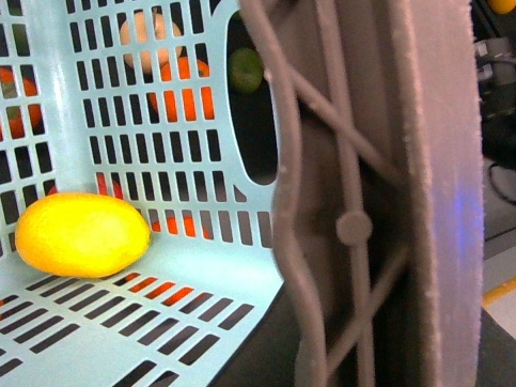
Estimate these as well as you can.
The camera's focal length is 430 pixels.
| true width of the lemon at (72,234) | 2.1in |
